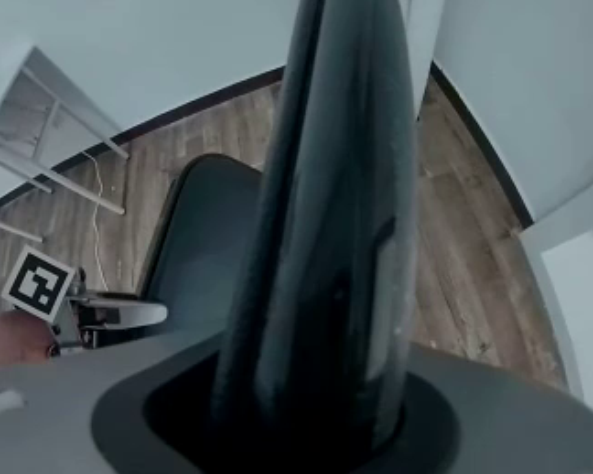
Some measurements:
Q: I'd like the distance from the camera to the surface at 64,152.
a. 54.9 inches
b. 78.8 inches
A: a
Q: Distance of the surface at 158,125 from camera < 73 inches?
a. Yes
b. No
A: a
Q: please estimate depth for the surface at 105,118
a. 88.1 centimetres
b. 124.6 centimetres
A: b
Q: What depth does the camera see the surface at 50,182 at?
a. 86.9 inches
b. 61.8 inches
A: b
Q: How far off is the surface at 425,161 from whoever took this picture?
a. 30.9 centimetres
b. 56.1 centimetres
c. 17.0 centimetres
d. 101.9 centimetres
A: d
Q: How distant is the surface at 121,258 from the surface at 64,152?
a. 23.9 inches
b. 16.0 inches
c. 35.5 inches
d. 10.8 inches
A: c
